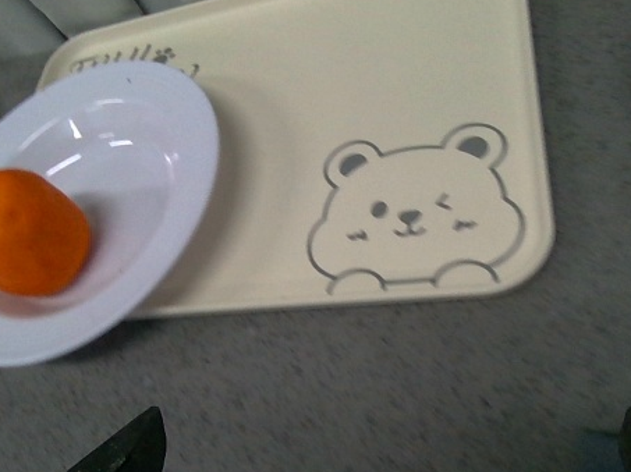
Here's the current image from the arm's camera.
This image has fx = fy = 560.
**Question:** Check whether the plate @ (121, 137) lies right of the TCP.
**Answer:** no

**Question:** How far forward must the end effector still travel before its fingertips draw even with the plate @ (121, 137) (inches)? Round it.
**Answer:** approx. 13 inches

